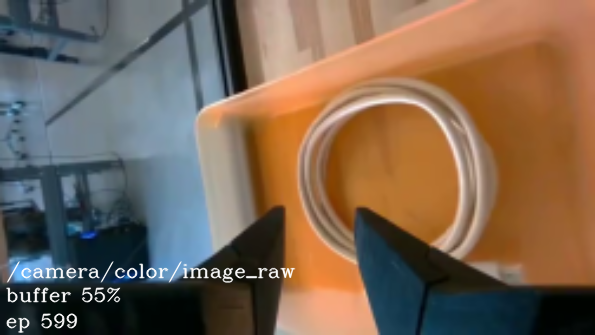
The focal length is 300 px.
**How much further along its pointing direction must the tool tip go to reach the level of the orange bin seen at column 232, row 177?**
16.3 centimeters

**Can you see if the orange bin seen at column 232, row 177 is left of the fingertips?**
Yep

